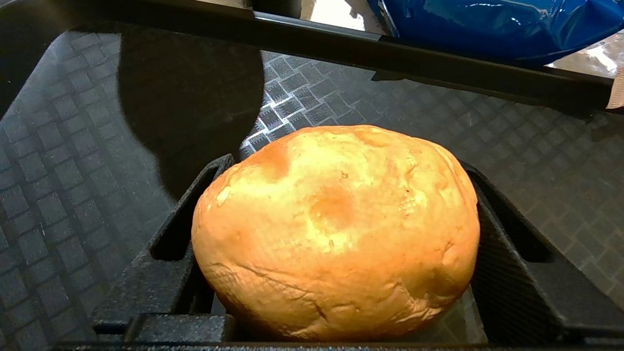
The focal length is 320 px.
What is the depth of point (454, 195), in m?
0.073
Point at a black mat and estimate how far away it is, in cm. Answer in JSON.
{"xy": [72, 170], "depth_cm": 13.1}
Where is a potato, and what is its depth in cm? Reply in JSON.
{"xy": [337, 228], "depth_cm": 6.3}
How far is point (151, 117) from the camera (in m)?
0.142
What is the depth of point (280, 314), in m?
0.063
